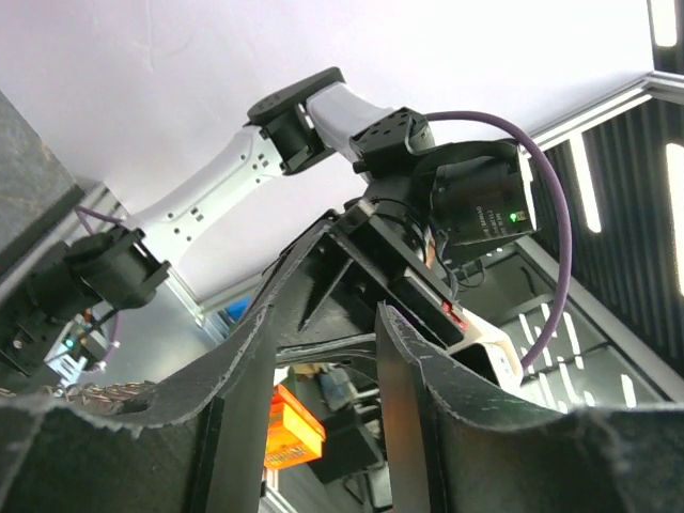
Prompt: I need the actual distance from pixel (222,205) to pixel (664,312), not the on-screen one. Tell me briefly.
Response: 4042 millimeters or so.

Prompt: What's the camera's distance to pixel (56,304)? Tell me briefly.
Response: The depth is 496 millimeters.

Prompt: Pick the farther one: pixel (90,311) or pixel (517,96). Tell me briefly.
Response: That would be pixel (517,96).

